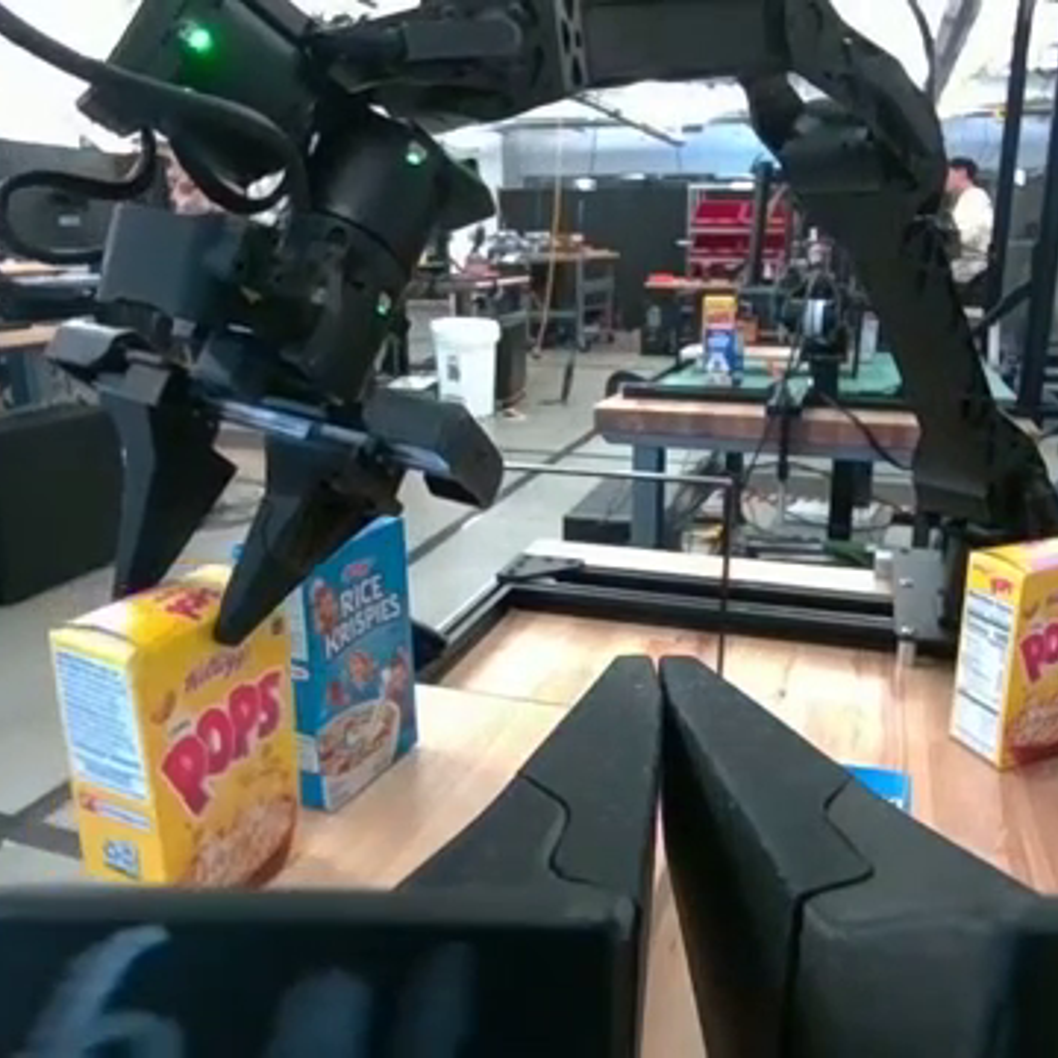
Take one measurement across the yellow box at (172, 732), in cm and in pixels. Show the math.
Physical size ≈ 8.1 cm
Opposite edges: (69, 745), (291, 718)
Size in pixels = √((291 - 69)² + (745 - 718)²) = 224 px
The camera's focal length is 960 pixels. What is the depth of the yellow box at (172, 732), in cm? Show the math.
Distance from the camera = focal length · physical size / size in pixels = 960 · 8.1 / 224 = 34.7 cm
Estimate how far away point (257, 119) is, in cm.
33.1
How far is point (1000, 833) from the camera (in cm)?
49.7
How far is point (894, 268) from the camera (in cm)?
55.1
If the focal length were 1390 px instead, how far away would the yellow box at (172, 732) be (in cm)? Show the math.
Distance from the camera = focal length · physical size / size in pixels = 1390 · 8.1 / 224 = 50.3 cm
